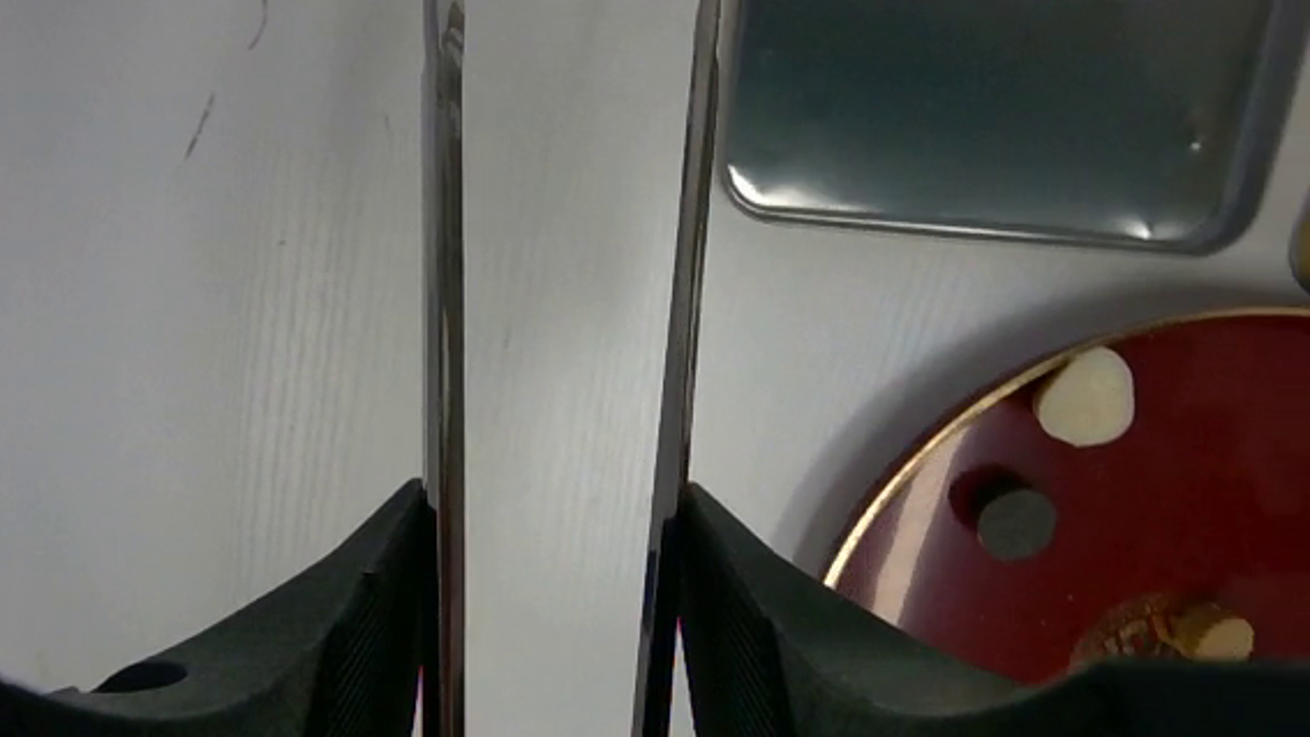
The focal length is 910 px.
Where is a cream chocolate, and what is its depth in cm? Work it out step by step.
Position in the image: (1091, 396)
Edge pixels: (1051, 438), (1129, 369)
Apparent size = √((1129 − 1051)² + (438 − 369)²) = 104 px
Physical size ≈ 3.4 cm
Distance from the camera = focal length × physical size / apparent size = 910 × 3.4 / 104 = 29.8 cm
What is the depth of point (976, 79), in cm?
30.4
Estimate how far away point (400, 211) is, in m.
0.316
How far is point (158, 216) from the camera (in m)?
0.317
